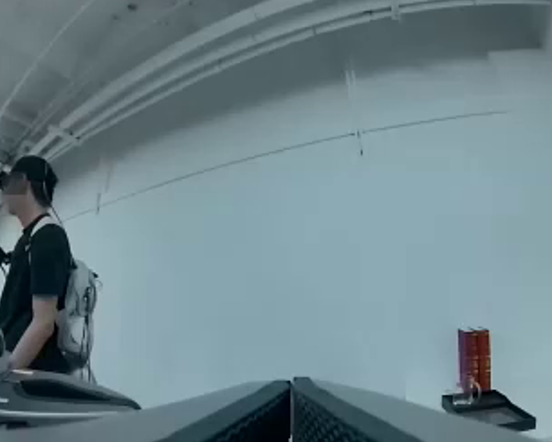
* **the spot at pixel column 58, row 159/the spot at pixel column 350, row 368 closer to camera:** the spot at pixel column 350, row 368
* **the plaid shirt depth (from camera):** can't see any plaid shirt
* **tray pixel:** column 489, row 408
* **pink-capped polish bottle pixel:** not visible
